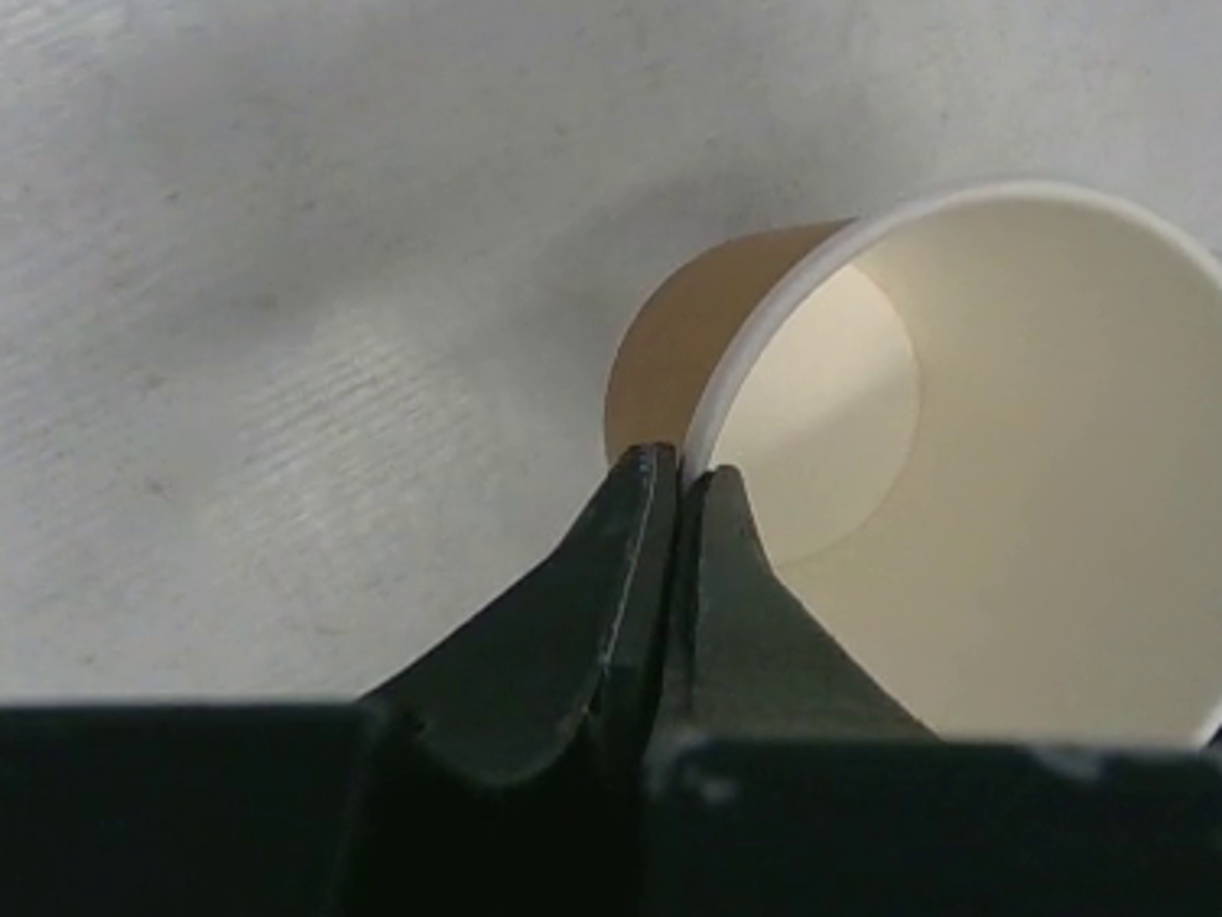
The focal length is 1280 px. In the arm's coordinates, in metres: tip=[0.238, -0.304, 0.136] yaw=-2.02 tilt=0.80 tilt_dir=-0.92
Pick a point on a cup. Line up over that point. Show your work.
Cup: pixel (996, 404)
Where the gripper would land: (453, 318)
Gap right in the image ≈ 0.070 m
Gap up in the image ≈ -0.005 m
Image right, in the arm's axes = (cos(yaw), sin(yaw)) = (cos(-2.02), sin(-2.02)) = (-0.434, -0.901)
Image up, in the arm's axes = (-sin(yaw), cos(yaw)) = (0.901, -0.434)
Move = gap right × image right + gap up × image up = 0.070 × (-0.434, -0.901) + (-0.005) × (0.901, -0.434) = (-0.035, -0.061) m
Goal = tip + move = (0.238, -0.304) + (-0.035, -0.061) = (0.203, -0.365) m
Distance to move = √((-0.035)² + (-0.061)²) = 0.070 m
Already lined up (within 0.02 m)? 0.070 ≥ 0.02, so no
